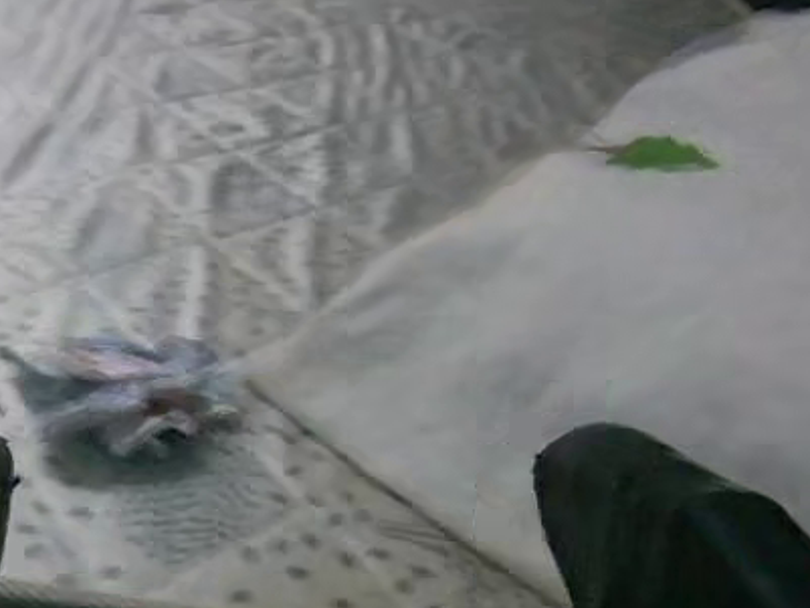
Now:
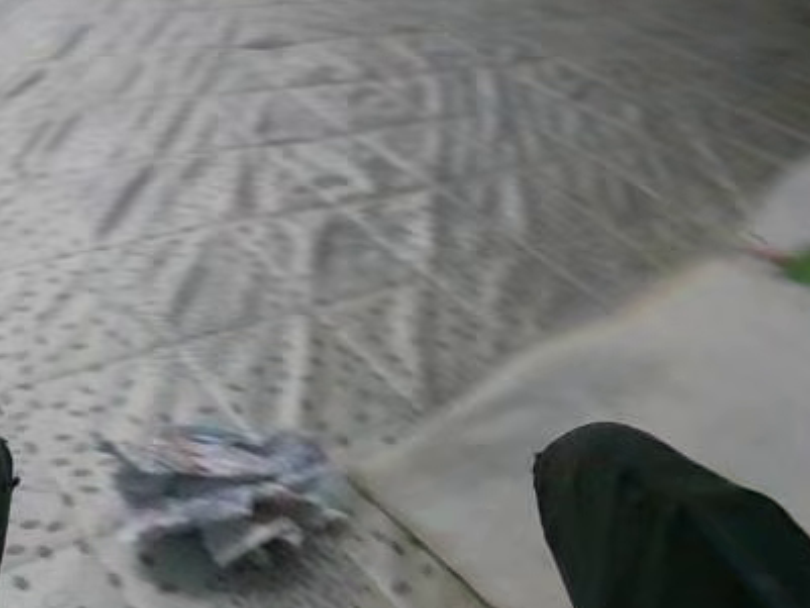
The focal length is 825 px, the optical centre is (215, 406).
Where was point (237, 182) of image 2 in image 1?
[136, 134]
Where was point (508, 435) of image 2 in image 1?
[379, 322]
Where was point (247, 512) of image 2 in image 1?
[141, 405]
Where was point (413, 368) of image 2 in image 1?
[305, 287]
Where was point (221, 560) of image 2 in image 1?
[119, 452]
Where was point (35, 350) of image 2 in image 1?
out of view
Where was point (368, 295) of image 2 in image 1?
[263, 227]
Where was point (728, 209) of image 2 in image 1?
hidden
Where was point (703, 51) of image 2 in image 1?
[582, 4]
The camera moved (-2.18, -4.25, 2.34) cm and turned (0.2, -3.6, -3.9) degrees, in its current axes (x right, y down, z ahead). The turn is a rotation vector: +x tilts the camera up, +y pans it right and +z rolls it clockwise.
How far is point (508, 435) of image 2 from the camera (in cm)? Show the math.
Same point in image 1: (379, 322)
Lens distortion: small
Corrected for the turn = (379, 322) rotated by (-0.2, 3.6, 3.9) degrees = (439, 337)
Disparity in y = 337 − 435 = -98 px
Pixels from centre = 337 − 406 = -69 px
Depth = (focal length × move down − pixels from centre × move ahead) / disparity = (825 × (-4.25) − (-69) × 2.34) / (-98) = (-3506.25 − (-161.46)) / (-98) = -3344.79 / (-98) = 34.1 cm
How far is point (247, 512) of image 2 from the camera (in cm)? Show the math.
Same point in image 1: (141, 405)
Lens distortion: small
Corrected for the turn = (141, 405) rotated by (-0.2, 3.6, 3.9) degrees = (193, 405)
Disparity in y = 405 − 512 = -107 px
Pixels from centre = 405 − 406 = -1 px
Depth = (focal length × move down − pixels from centre × move ahead) / disparity = (825 × (-4.25) − (-1) × 2.34) / (-107) = (-3506.25 − (-2.34)) / (-107) = -3503.91 / (-107) = 32.7 cm
